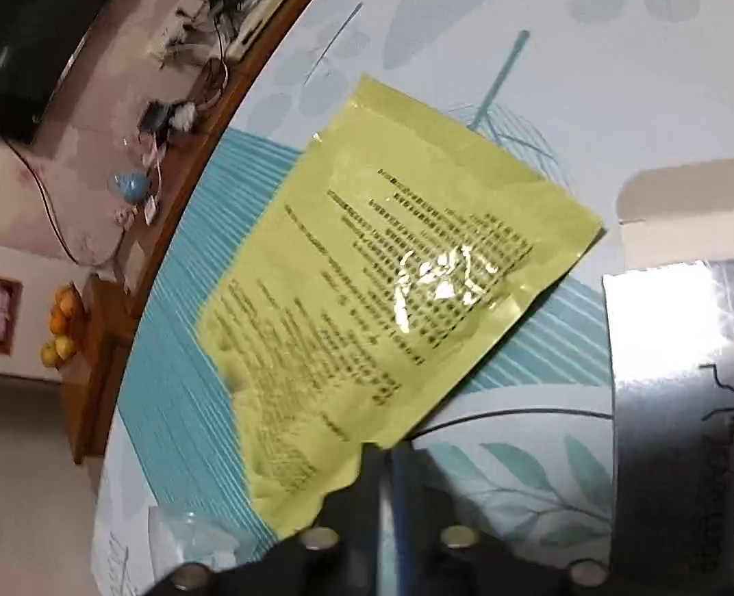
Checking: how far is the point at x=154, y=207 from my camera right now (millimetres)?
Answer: 1134 mm
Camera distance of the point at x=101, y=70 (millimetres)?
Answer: 1021 mm
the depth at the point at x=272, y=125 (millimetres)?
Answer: 222 mm
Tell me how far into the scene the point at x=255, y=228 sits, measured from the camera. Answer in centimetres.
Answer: 18.8 cm
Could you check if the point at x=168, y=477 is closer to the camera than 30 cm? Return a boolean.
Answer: true
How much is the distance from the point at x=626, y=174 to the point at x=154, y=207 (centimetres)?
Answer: 128.0 cm
